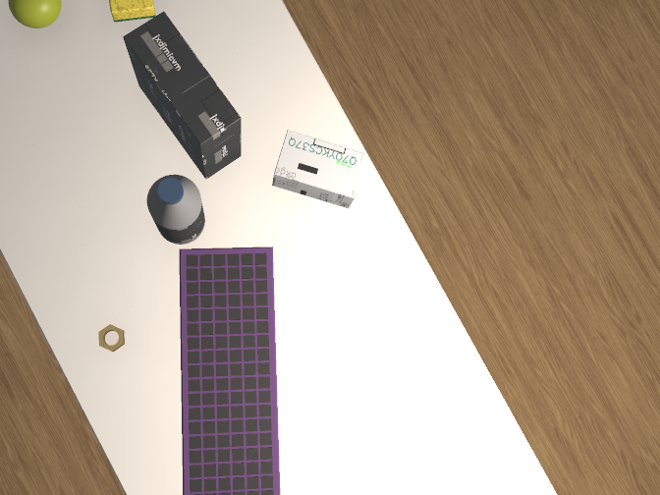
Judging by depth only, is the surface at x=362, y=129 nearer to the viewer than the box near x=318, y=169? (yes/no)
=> No
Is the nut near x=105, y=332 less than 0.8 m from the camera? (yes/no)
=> No
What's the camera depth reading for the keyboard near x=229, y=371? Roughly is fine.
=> 1.3 m
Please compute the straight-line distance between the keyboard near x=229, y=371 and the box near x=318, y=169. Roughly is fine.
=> 0.3 m
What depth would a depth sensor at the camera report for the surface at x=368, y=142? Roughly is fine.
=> 2.1 m
